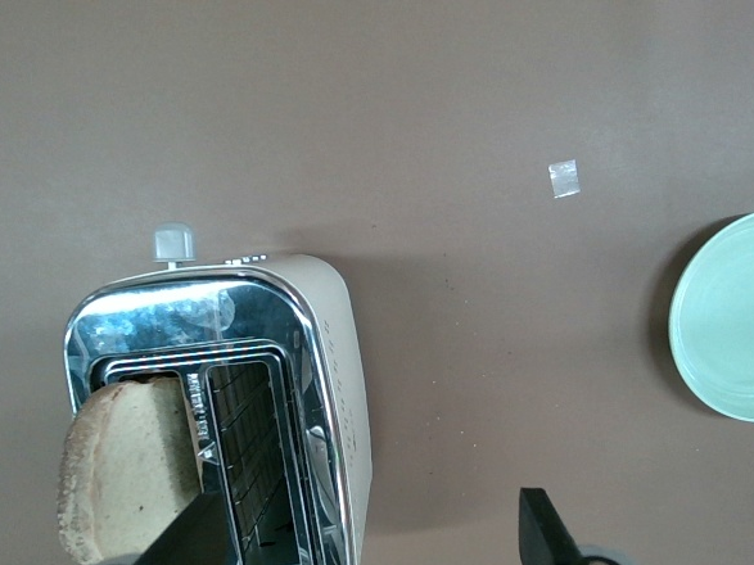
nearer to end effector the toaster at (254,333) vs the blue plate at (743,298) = the toaster
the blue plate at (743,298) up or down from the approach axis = up
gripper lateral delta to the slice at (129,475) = 137 millimeters to the left
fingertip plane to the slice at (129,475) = 96 millimeters
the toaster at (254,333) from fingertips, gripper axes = 74 millimeters to the left / 41 millimeters up / 118 millimeters forward
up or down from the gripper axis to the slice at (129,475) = down
